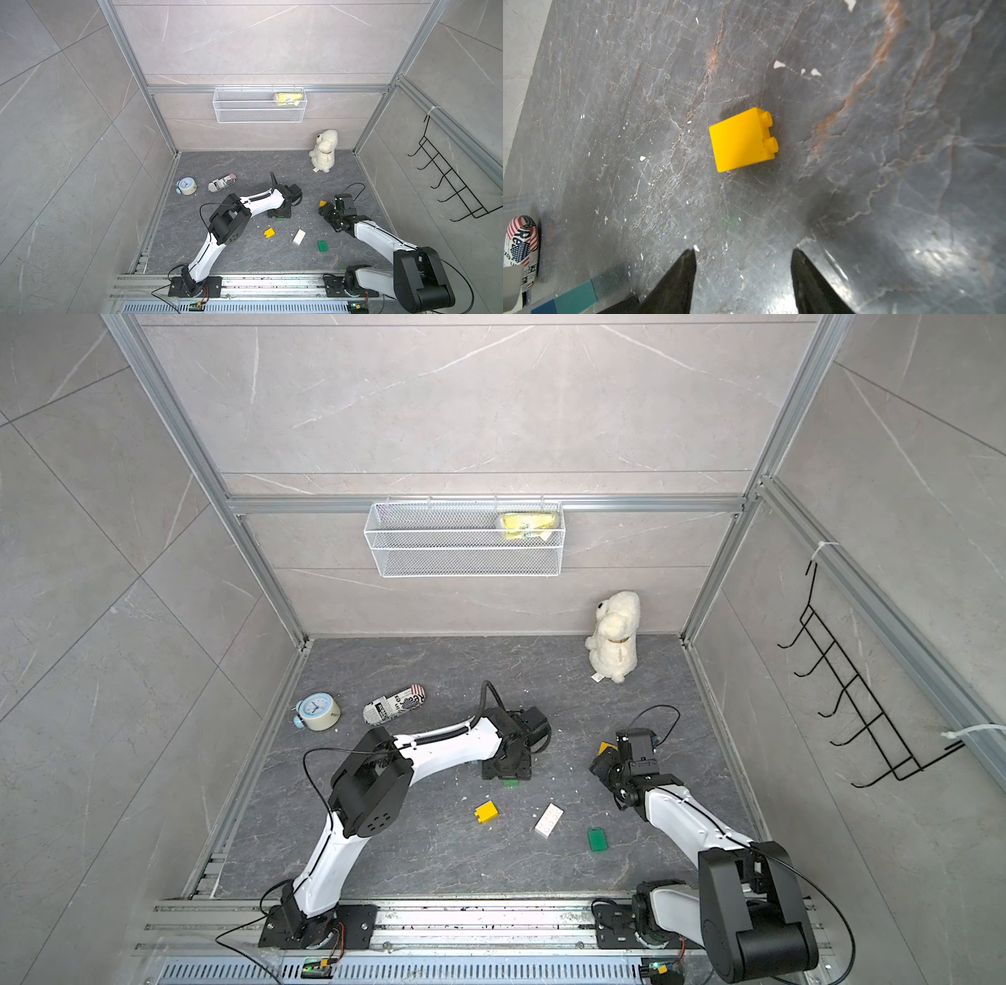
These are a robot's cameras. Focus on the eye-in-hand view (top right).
Estimate the tipped yellow brick seen at column 742, row 140's real width, not how big it looks in the image. In centimeters, please. Digits only. Answer: 4.1
